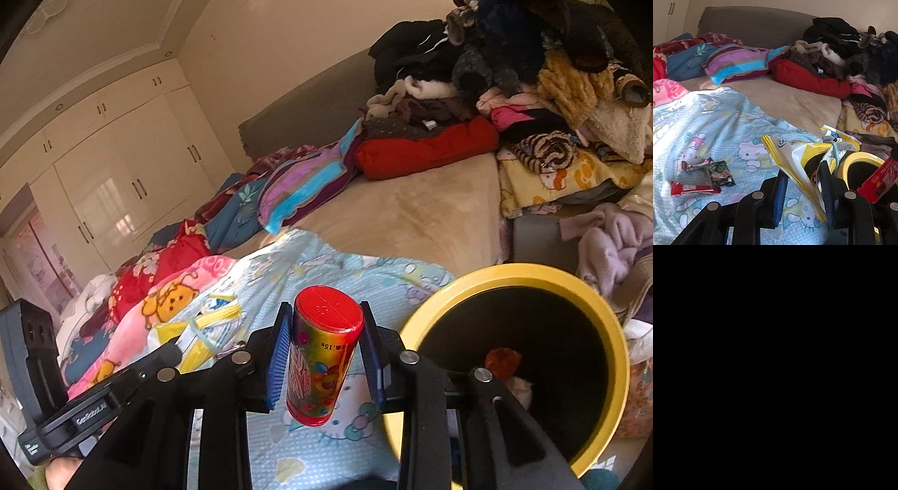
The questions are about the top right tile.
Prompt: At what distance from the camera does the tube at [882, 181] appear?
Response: Approximately 142 mm.

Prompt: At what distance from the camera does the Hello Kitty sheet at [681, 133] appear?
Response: Approximately 346 mm.

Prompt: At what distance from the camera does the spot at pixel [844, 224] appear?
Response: Approximately 56 mm.

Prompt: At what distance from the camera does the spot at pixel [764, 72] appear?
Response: Approximately 868 mm.

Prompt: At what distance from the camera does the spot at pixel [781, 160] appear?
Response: Approximately 106 mm.

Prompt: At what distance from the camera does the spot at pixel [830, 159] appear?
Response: Approximately 123 mm.

